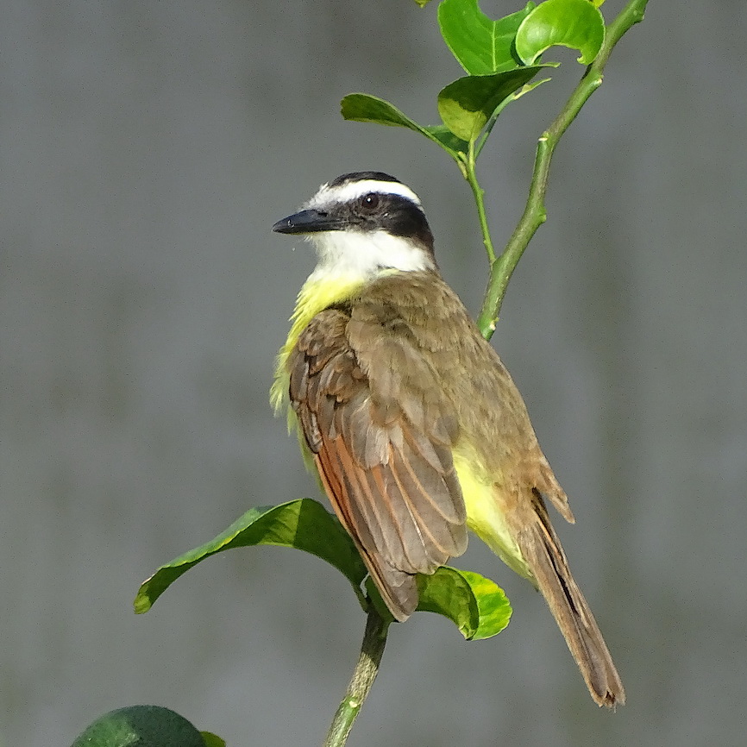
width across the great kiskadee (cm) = 7.4
